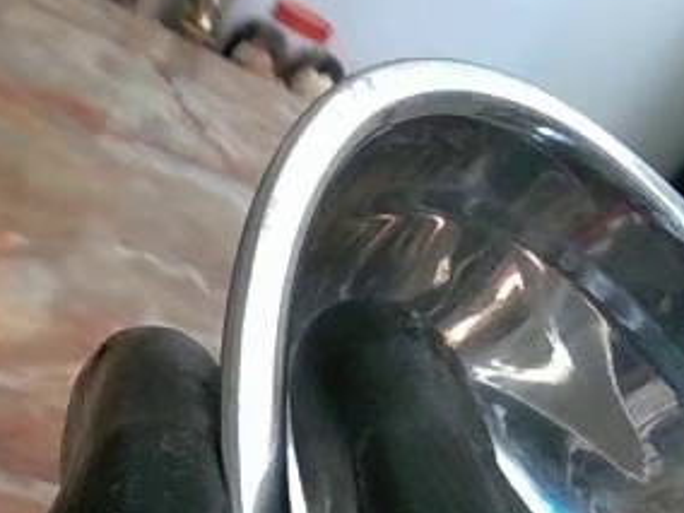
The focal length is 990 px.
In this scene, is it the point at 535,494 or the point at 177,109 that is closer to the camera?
the point at 535,494

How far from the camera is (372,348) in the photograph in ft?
0.297

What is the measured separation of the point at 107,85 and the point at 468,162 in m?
0.590

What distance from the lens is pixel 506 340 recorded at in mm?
167

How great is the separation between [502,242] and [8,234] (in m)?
0.314

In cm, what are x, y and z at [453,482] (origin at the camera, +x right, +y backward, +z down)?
(0.8, -7.0, 1.6)

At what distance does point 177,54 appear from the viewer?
857 millimetres

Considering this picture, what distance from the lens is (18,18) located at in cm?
72.0

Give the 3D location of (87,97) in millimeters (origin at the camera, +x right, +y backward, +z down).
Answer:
(-172, -655, -107)

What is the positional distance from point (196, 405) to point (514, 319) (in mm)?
96

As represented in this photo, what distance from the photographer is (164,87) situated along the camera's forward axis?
2.478ft

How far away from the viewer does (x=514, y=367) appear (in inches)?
6.61

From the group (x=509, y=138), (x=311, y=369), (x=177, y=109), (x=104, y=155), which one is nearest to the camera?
(x=311, y=369)

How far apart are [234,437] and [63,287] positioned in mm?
350

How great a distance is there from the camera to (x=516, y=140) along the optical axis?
0.148 m

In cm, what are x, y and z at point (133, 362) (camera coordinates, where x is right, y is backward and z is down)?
(-1.8, -8.5, 0.9)

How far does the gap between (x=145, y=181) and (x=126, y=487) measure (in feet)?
1.693

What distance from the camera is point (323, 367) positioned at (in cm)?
9.3

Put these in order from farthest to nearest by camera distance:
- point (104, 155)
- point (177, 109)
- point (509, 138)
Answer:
point (177, 109) → point (104, 155) → point (509, 138)

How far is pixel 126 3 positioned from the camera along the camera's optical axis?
3.335 ft

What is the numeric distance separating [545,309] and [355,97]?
0.069 metres

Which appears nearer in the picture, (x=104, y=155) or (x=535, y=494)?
(x=535, y=494)

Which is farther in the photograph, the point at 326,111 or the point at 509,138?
the point at 509,138
